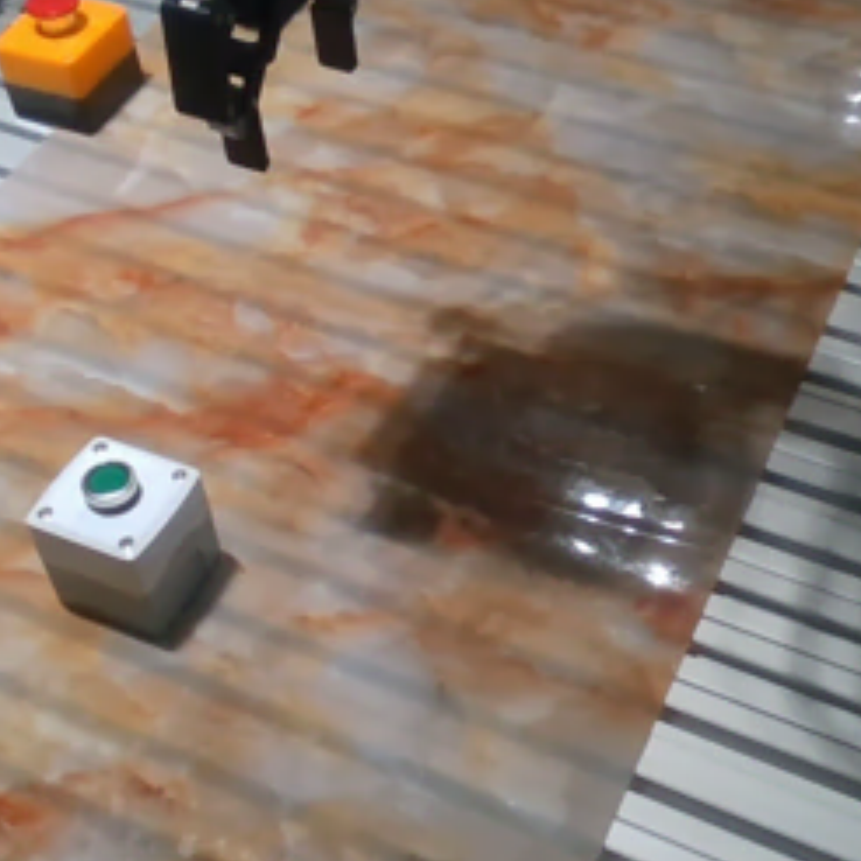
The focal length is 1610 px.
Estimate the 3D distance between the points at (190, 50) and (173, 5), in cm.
2.2
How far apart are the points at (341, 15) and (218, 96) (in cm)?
11.8
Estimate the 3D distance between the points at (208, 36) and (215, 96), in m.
0.030
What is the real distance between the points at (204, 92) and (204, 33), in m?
0.041
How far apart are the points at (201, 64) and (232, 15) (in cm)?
4.2
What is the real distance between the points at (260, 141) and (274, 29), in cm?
5.8
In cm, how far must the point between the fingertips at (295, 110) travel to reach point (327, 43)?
4.5
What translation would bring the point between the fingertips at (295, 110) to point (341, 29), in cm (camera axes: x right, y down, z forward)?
2.3, -4.3, 0.5
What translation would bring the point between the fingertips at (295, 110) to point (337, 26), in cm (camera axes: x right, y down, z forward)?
2.1, -4.5, 0.5
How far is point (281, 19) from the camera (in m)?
0.766
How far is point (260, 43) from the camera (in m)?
0.760
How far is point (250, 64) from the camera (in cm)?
76.3
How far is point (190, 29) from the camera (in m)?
0.729
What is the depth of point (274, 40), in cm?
76.6
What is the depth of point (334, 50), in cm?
85.5
